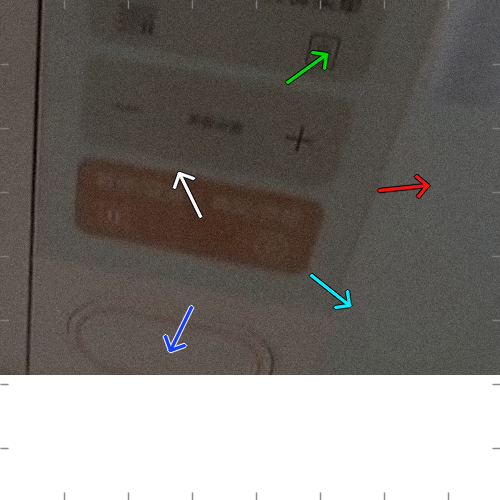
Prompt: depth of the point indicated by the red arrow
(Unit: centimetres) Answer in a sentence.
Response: I'd say 39.0 centimeters.

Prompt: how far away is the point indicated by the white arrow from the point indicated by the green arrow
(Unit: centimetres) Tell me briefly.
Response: About 4.3 centimeters apart.

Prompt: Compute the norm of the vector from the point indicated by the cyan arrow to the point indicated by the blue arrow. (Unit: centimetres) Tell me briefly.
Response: Approximately 11.4 centimeters.

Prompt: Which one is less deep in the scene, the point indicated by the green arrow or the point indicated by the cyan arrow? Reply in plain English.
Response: The point indicated by the green arrow, by the look of it.

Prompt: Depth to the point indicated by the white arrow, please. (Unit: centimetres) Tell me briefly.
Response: Estimated at 17.7 centimeters.

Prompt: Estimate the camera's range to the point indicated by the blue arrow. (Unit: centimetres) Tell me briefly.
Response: 21.0 centimeters or so.

